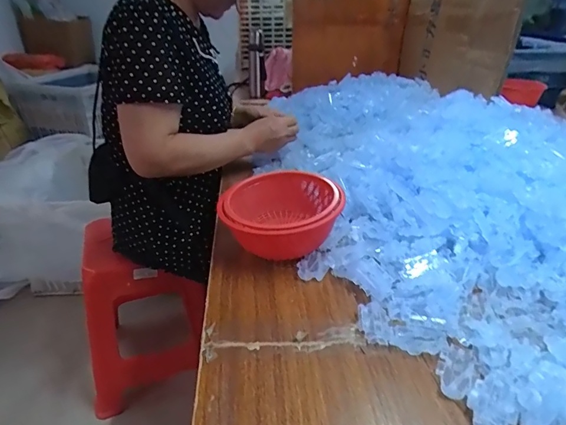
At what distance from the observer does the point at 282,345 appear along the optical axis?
492 millimetres

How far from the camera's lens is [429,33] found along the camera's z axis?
3.887 ft

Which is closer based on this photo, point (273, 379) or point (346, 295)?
point (273, 379)

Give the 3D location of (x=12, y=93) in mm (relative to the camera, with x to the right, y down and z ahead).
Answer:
(-1521, -667, 2250)

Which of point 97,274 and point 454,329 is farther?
point 97,274

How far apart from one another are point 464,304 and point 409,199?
0.664 ft

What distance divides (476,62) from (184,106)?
2.213 ft

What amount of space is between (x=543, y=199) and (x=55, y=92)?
2.24m

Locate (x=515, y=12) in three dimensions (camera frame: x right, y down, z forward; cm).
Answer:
(46.8, -40.2, 80.7)

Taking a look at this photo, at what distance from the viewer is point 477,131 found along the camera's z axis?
80.3 cm

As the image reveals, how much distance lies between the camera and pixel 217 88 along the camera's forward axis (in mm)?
859

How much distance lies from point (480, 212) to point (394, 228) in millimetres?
131

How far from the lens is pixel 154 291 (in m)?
1.37

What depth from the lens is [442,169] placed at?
70.2cm

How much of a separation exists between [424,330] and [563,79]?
1834 mm

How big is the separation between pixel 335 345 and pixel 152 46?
0.57m

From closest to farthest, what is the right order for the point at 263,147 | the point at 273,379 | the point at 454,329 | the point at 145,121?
the point at 273,379 < the point at 454,329 < the point at 145,121 < the point at 263,147

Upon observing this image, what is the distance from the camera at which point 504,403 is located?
0.40m

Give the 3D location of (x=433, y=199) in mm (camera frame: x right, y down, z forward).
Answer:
(252, -22, 673)

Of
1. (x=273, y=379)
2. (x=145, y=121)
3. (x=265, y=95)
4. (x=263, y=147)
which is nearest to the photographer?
(x=273, y=379)

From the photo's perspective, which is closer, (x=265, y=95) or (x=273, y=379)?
(x=273, y=379)

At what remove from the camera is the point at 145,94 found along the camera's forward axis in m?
0.71

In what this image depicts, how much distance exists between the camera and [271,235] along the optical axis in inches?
22.76
